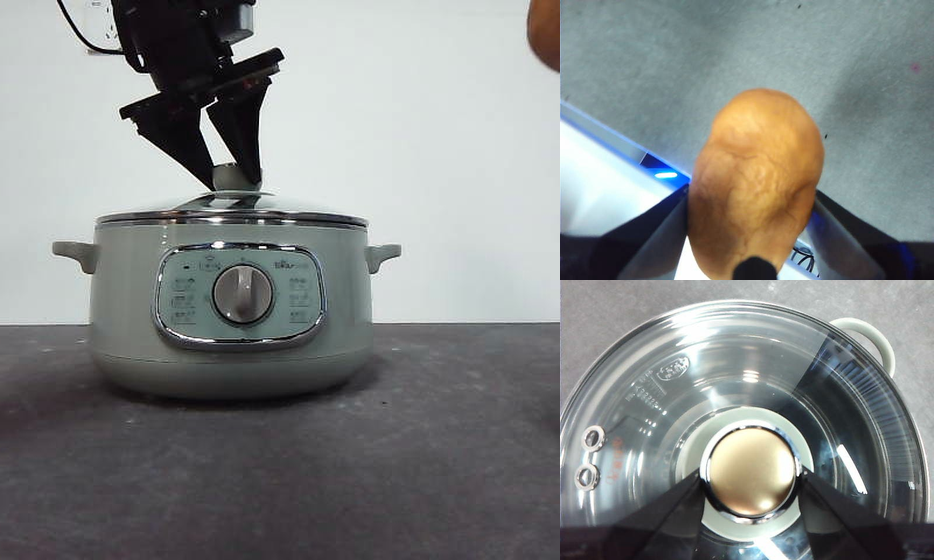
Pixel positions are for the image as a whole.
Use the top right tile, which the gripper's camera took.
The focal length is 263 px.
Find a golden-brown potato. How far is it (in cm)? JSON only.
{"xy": [755, 175], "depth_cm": 9.0}
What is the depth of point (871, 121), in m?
0.323
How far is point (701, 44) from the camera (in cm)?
34.5
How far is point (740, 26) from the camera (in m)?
0.340
